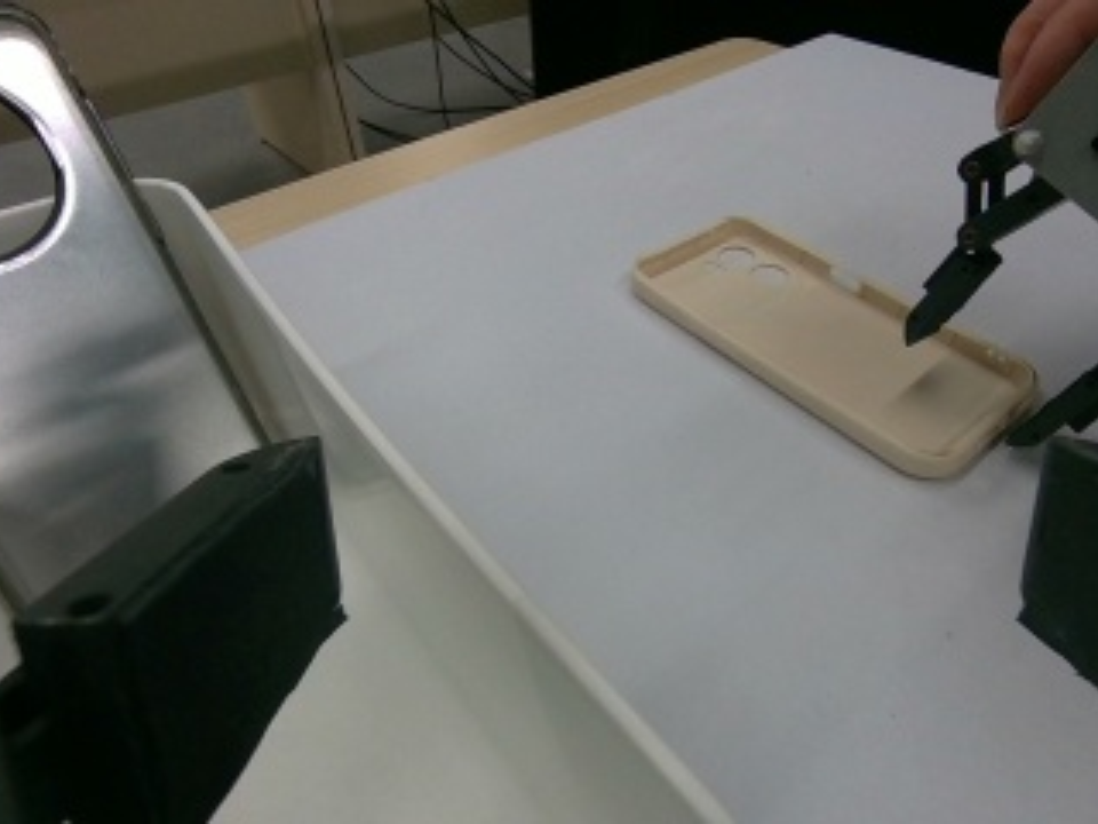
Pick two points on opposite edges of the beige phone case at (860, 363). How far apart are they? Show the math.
Actual size: about 17.3 cm
Endpoints: (651, 255), (998, 435)
Size in pixels = sqrt((998 - 651)^2 + (435 - 255)^2) = 391 px
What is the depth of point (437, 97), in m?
2.085
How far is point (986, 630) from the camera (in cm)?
22.4
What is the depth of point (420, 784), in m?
0.189
